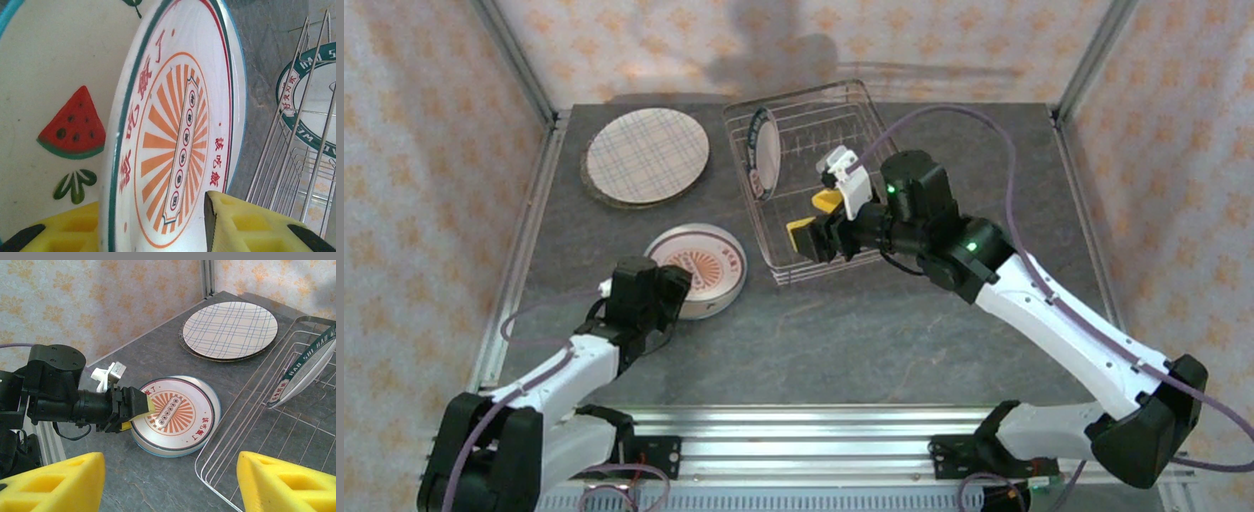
What about the sunburst plate located at [178, 131], within 0.02 m of the jaw tips?
1: Yes 2: No
Answer:
2
How much further along its pointing direction must the tool tip go to reach the level of the green-rimmed plate located at [309, 115]?
1: 0.180 m 2: 0.349 m 3: 1.311 m 4: 0.677 m
Answer:
1
How far ahead of your fingertips is the watermelon plate located at [52, 79], counting only the way the gripper faces?
Answer:
0.018 m.
